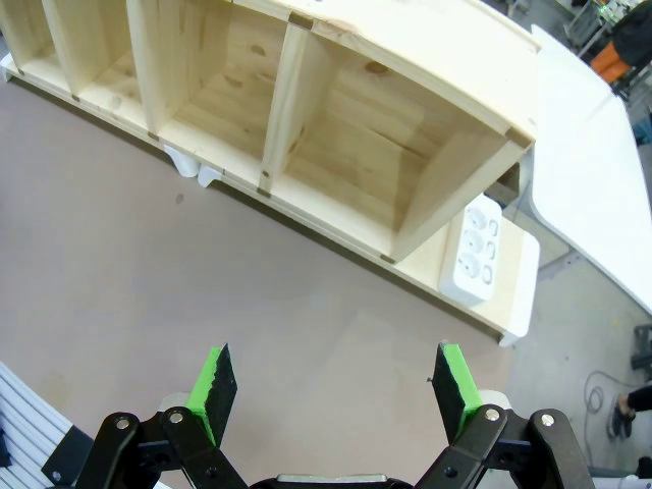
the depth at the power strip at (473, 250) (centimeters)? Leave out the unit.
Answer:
50.3
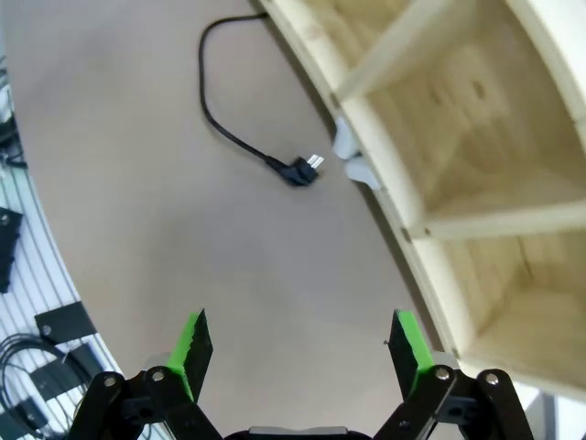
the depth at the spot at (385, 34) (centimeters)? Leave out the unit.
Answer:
25.7
